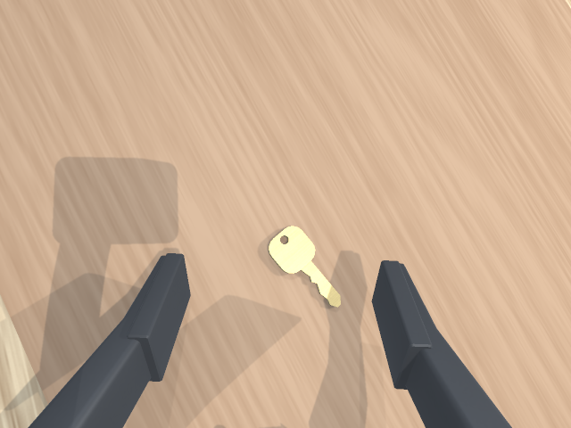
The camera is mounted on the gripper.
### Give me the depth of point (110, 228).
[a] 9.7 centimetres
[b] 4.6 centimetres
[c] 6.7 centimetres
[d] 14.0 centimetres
d

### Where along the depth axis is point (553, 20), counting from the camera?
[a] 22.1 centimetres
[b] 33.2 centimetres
a

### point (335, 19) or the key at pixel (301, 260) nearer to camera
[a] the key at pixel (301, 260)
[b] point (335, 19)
a

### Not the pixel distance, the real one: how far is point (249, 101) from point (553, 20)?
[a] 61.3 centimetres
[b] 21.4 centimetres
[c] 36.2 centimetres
b

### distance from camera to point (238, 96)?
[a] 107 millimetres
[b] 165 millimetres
b

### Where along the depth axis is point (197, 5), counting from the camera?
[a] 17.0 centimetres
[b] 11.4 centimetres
a

